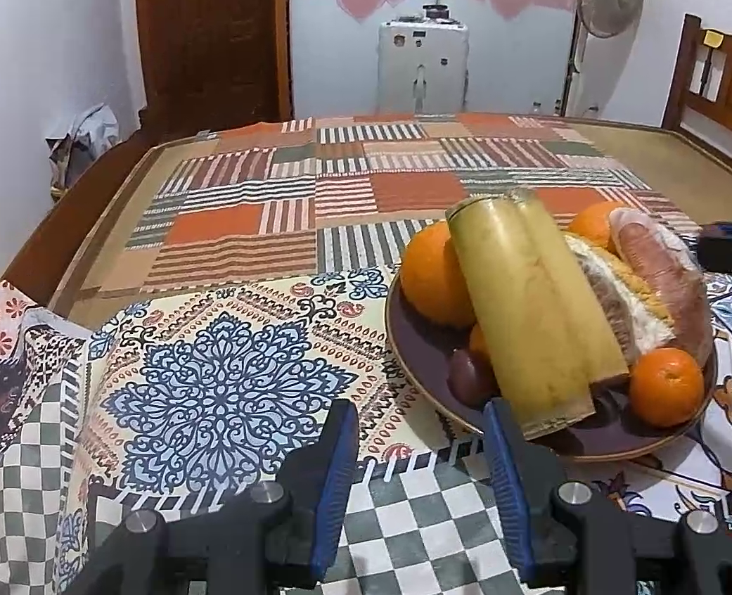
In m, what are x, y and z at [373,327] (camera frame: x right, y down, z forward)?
(0.005, 0.018, 0.258)

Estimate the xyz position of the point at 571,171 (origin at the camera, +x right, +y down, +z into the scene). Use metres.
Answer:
(0.471, -0.297, 0.897)

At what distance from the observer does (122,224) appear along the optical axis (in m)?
0.77

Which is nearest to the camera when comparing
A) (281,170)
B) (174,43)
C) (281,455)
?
(281,455)

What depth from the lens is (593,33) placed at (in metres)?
1.39

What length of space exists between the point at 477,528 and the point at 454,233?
0.13 m

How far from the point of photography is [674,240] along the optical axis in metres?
0.19

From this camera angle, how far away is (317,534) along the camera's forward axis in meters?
0.07

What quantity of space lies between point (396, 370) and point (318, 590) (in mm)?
123

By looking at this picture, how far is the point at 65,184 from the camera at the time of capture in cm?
139.6

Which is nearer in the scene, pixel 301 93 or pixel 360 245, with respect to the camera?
pixel 360 245

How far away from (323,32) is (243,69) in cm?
75.1

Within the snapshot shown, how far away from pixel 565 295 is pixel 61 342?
1.530 feet

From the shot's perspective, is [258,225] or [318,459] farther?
[258,225]

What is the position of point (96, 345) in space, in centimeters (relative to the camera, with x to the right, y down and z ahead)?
(-19.3, 3.3, 26.3)

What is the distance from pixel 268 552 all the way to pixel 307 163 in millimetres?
936

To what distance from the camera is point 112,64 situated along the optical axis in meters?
1.87

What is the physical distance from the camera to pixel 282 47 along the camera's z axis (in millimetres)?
1697

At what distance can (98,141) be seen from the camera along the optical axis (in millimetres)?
1408

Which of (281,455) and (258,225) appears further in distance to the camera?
(258,225)

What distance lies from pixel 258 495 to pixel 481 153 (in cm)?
101.6

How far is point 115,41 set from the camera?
187.0cm

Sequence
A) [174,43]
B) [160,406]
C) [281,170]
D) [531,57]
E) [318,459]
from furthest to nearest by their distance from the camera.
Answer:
[174,43] > [531,57] > [281,170] > [160,406] > [318,459]
